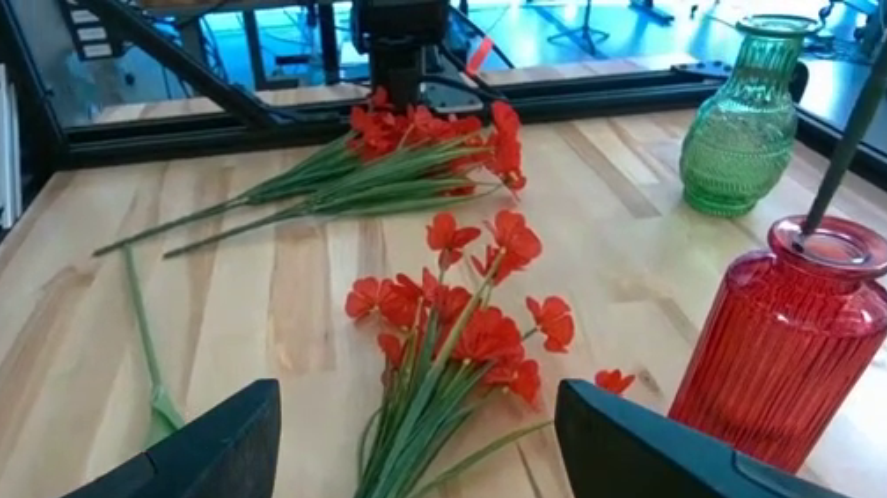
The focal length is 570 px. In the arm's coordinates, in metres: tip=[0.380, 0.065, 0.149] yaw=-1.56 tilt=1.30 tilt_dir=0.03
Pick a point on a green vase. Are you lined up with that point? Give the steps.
Green vase: pixel (747, 117)
Going straight down, the gripper lands: below the image
Gap right in the image ≈ 0.244 m
Gap up in the image ≈ 0.325 m
Image right, in the arm's axes = (cos(yaw), sin(yaw)) = (cos(-1.56), sin(-1.56)) = (0.011, -1.000)
Image up, in the arm's axes = (-sin(yaw), cos(yaw)) = (1.000, 0.011)
Move = gap right × image right + gap up × image up = 0.244 × (0.011, -1.000) + 0.325 × (1.000, 0.011) = (0.328, -0.240) m
Target = tip + move = (0.380, 0.065) + (0.328, -0.240) = (0.708, -0.175) m
Length of the move = √(0.328² + (-0.240)²) = 0.406 m
Lined up (within 0.02 m)? 0.406 ≥ 0.02, so no
